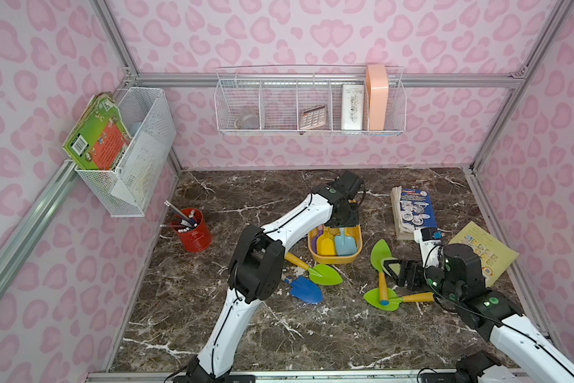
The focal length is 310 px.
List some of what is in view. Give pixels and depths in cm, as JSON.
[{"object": "narrow green trowel yellow handle", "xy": [381, 250], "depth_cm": 98.5}, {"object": "thick blue cover book", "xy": [413, 209], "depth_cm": 107.3}, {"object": "blue shovel wooden handle", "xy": [303, 288], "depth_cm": 91.8}, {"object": "round green trowel yellow handle", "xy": [373, 296], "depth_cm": 89.4}, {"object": "red pen cup", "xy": [188, 223], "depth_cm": 97.4}]
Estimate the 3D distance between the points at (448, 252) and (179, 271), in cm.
77.0
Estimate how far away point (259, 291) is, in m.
0.587
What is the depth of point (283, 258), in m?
0.580
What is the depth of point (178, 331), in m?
0.848
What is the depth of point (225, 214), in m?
1.103
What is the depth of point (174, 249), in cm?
101.1
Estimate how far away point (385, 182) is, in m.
1.193
